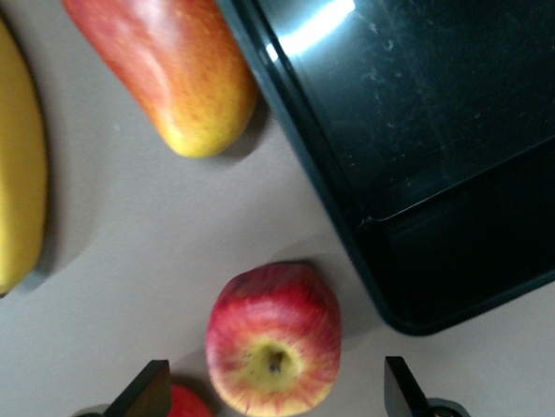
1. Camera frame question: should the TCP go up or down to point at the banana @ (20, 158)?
up
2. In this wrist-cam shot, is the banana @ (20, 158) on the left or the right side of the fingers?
left
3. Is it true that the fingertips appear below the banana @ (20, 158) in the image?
yes
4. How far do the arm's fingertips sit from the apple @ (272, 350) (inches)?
0.4
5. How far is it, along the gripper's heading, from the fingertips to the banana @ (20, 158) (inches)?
1.1
